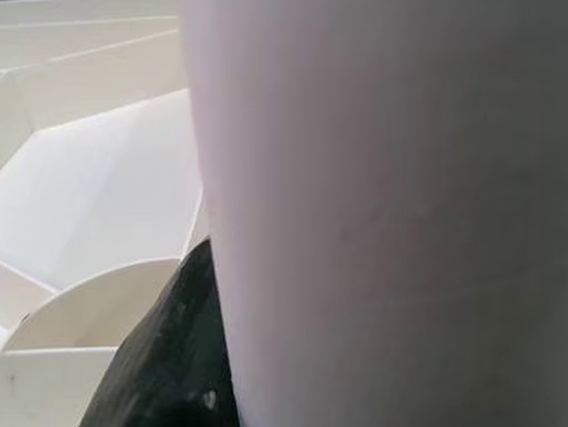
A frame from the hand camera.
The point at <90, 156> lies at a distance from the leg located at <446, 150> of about 9.3 in.
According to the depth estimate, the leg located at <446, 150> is 1.9 in from the camera.
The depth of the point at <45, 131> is 11.3 in.
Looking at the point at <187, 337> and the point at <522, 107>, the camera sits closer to the point at <522, 107>.
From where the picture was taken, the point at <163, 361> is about 2.5 in away.
